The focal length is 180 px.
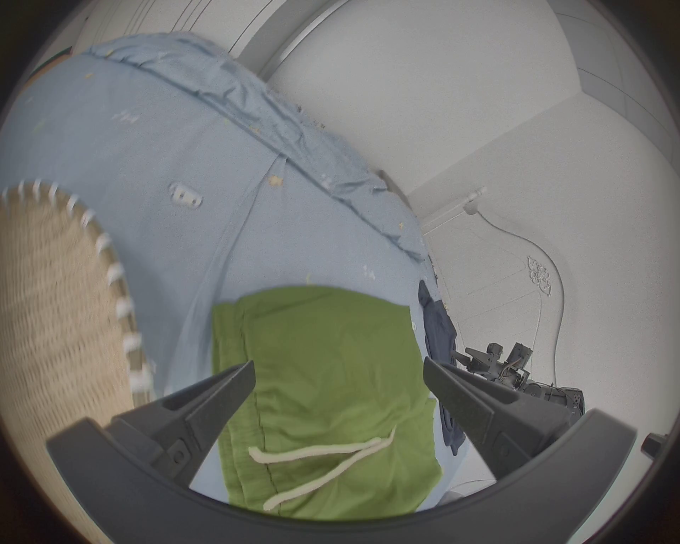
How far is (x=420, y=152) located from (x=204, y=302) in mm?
1778

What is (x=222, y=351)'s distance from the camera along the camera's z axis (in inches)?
5.54

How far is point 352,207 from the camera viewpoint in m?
0.55

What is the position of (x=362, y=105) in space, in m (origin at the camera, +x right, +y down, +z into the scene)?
(0.162, -1.199, 1.035)

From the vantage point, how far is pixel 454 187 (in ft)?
4.19

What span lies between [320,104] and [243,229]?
4.523 feet

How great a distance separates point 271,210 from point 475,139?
74.33 inches

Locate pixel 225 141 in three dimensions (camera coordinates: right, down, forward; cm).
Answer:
(-22.4, -25.6, 27.7)

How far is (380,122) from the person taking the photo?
1.14 meters

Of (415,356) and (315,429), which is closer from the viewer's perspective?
(315,429)

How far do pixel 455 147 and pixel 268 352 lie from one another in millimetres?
1933

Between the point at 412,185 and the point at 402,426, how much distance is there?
183.3 centimetres

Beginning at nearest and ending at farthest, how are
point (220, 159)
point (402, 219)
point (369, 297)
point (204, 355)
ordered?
point (204, 355)
point (220, 159)
point (369, 297)
point (402, 219)

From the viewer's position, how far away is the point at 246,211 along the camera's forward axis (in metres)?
0.26

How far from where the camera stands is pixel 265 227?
0.28 meters

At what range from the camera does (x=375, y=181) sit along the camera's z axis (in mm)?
675

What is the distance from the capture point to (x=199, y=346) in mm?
145

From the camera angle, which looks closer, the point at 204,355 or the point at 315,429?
the point at 204,355

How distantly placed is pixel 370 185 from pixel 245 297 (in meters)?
0.59

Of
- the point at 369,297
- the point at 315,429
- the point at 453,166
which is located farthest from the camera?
the point at 453,166

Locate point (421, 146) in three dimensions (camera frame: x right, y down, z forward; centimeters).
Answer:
(69.0, -105.4, 128.4)

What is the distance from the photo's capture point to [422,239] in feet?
2.91

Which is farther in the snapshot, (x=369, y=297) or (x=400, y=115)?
(x=400, y=115)
